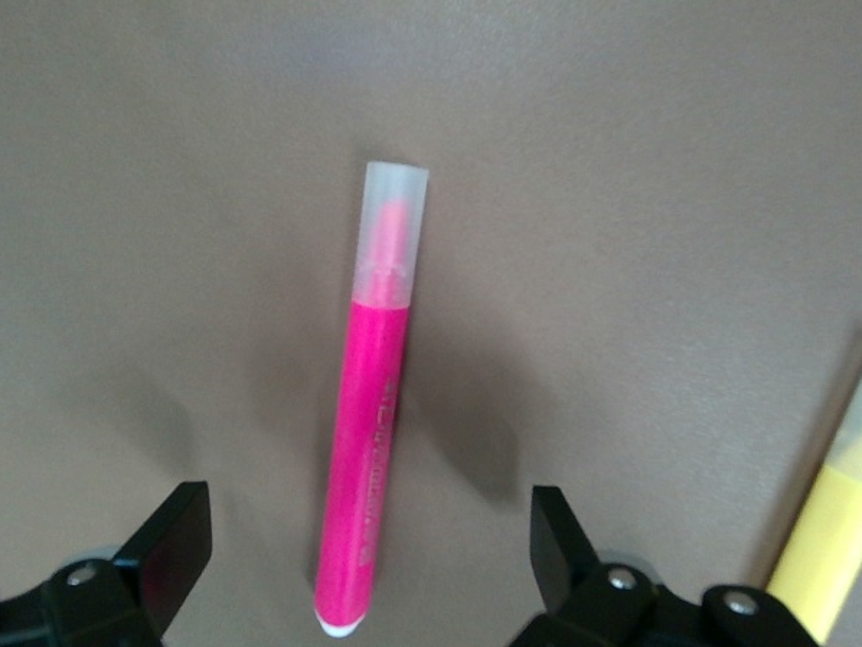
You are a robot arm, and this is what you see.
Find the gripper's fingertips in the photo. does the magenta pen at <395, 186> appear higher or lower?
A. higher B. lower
A
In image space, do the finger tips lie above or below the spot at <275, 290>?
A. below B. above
A
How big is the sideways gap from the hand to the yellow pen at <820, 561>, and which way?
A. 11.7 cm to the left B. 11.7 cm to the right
B
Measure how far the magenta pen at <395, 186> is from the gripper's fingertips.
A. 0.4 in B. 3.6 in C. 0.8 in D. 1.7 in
B
